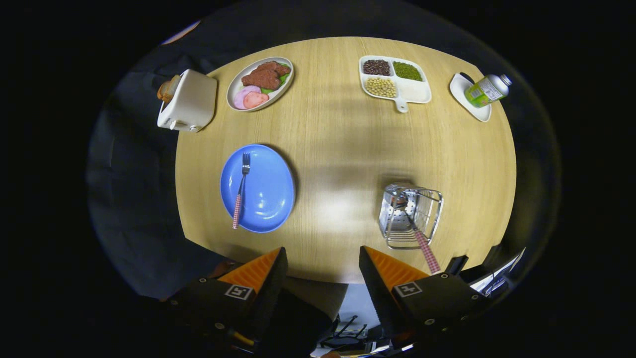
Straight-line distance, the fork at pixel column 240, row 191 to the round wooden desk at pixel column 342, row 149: 9.9 inches.
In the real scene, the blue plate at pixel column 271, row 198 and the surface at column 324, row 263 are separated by 8.4 inches, point to point.
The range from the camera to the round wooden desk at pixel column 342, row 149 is 12.0 inches.
